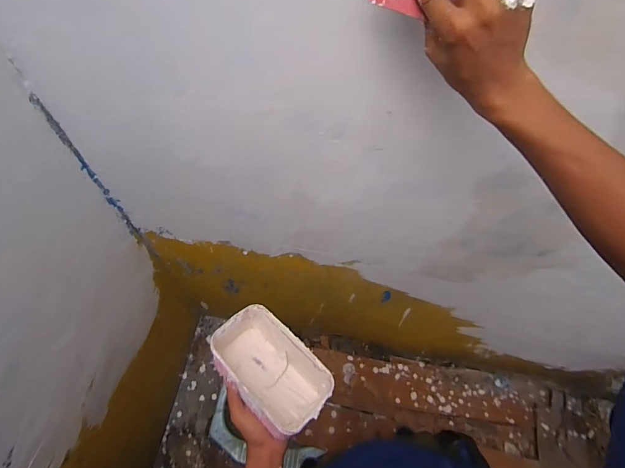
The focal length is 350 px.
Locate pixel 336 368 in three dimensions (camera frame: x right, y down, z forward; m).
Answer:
(0.094, 0.549, 1.455)

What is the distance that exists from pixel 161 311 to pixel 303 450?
738mm

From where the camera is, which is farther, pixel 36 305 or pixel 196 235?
pixel 196 235

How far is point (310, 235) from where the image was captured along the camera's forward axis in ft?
2.810

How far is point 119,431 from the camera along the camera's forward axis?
3.207ft

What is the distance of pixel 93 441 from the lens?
34.90 inches

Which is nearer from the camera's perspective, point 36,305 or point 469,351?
point 36,305

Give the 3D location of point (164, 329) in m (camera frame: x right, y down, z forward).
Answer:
(-0.501, 0.319, 1.167)

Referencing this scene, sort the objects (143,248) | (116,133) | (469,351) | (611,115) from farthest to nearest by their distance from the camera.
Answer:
(469,351) → (143,248) → (116,133) → (611,115)

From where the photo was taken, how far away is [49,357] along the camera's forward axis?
0.721m

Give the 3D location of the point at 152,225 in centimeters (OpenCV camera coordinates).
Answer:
(-43.4, -2.3, 92.7)

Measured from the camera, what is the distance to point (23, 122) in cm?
57.6

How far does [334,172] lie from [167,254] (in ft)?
2.226

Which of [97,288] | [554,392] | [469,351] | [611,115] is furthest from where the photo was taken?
[554,392]

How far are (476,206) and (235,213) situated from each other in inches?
19.70

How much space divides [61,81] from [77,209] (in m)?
0.279

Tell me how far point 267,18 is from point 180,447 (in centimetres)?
146.8

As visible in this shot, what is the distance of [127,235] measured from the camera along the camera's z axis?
91.9 cm

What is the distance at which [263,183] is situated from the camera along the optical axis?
2.283ft

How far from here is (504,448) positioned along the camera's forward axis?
1.443m

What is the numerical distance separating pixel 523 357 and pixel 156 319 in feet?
4.711

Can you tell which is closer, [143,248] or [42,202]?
[42,202]

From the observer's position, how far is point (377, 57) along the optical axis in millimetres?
438
